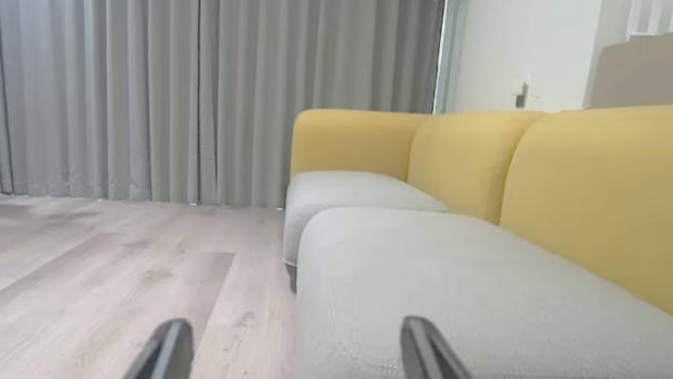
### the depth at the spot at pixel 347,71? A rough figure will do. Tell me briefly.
Along the camera's viewing axis, the spot at pixel 347,71 is 3.70 metres out.

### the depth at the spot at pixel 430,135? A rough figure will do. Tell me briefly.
Along the camera's viewing axis, the spot at pixel 430,135 is 2.53 metres out.

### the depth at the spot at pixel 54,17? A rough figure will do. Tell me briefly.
Along the camera's viewing axis, the spot at pixel 54,17 is 3.47 metres out.

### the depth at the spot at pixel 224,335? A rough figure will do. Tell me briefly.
Along the camera's viewing axis, the spot at pixel 224,335 is 1.45 metres out.

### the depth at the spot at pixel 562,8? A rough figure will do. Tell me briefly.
Along the camera's viewing axis, the spot at pixel 562,8 is 2.13 metres out.

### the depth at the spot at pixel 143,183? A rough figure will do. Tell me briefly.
Along the camera's viewing axis, the spot at pixel 143,183 is 3.59 metres out.

